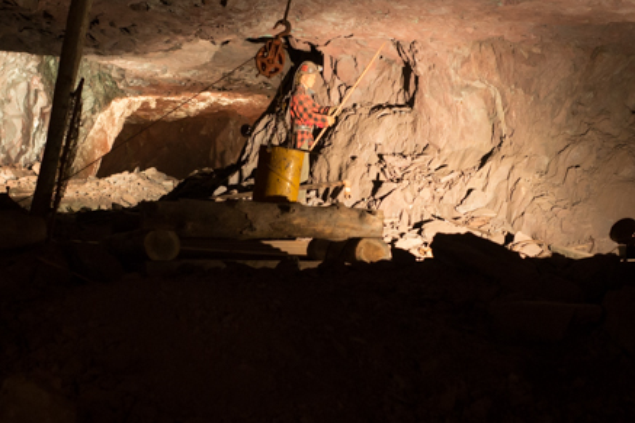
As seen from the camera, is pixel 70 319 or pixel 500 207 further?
pixel 500 207

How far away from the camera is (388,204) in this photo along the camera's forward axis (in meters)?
10.7

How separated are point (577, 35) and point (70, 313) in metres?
8.20

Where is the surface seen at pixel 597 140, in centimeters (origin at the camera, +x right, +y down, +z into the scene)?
(376, -101, 1066)

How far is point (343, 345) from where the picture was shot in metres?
3.88

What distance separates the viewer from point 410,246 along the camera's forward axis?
33.7 feet

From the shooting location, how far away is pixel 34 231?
5.42 metres

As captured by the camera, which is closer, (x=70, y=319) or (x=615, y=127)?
(x=70, y=319)

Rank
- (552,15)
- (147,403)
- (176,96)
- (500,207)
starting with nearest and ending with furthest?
(147,403) → (552,15) → (500,207) → (176,96)

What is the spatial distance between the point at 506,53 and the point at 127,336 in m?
8.27

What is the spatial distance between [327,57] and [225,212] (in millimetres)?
5057

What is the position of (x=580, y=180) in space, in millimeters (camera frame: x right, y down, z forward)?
(3542, -458, 10754)

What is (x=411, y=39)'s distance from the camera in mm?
10725

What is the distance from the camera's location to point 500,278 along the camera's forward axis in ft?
15.6

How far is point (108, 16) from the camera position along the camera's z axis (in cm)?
935

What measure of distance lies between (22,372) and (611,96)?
9.13 m

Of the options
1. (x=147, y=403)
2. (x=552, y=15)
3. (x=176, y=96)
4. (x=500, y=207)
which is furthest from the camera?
(x=176, y=96)

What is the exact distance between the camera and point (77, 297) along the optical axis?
4.23 m

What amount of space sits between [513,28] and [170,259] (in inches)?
249

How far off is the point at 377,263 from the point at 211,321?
67.7 inches

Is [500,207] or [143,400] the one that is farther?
[500,207]

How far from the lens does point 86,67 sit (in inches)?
595

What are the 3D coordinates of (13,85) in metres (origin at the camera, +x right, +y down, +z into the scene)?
(-9.10, -3.75, 20.69)
